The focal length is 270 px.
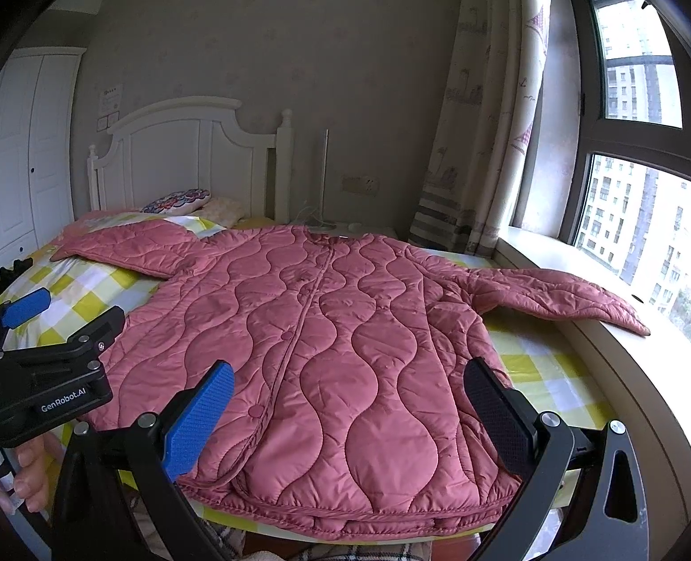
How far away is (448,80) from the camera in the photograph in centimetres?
80.6

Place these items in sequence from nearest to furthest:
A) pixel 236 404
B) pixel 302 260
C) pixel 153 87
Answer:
pixel 236 404
pixel 302 260
pixel 153 87

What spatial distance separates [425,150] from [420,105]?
214 mm

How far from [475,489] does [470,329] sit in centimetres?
19.0

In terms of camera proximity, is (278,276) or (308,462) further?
(278,276)

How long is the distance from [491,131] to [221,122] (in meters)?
1.121

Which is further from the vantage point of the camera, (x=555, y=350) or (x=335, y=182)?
(x=335, y=182)

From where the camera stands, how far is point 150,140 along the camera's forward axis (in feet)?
3.405

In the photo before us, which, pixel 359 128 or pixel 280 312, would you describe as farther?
pixel 359 128

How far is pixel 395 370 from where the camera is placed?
0.245 m

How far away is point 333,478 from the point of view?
14.7 cm

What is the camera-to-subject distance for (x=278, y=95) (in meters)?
1.008

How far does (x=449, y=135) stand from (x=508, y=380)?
909 millimetres

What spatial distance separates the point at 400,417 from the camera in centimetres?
19.6

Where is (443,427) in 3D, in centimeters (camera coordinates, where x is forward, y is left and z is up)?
(18.8, -7.8, -11.8)

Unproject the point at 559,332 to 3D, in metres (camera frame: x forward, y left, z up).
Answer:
(0.354, -0.360, -0.086)

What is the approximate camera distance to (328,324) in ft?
0.995

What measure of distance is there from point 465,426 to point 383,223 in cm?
115.6

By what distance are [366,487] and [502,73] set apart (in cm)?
93.7

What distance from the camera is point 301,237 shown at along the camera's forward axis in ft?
1.824

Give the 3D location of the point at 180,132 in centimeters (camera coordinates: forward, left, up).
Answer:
(103.7, 81.7, 73.4)

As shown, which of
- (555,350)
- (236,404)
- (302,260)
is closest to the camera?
(236,404)

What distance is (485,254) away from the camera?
0.658 metres
